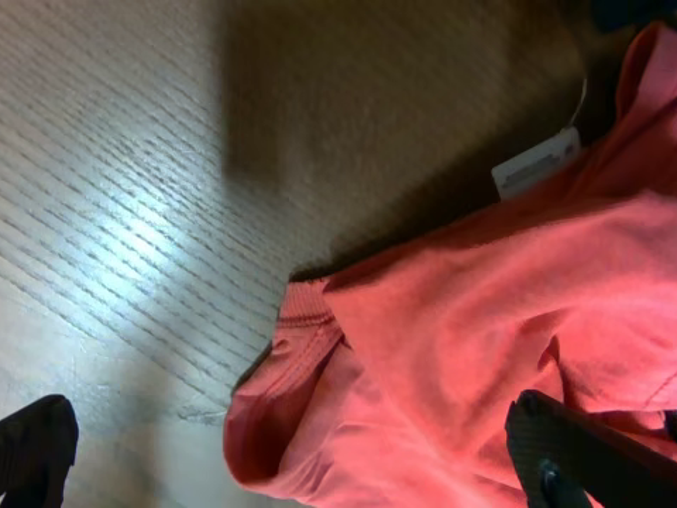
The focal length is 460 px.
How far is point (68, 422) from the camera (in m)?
0.09
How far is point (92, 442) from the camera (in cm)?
20.6
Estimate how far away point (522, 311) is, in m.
0.14
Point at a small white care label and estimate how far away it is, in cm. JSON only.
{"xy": [538, 162], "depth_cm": 16.3}
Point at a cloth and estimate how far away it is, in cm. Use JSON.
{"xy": [563, 297], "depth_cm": 13.7}
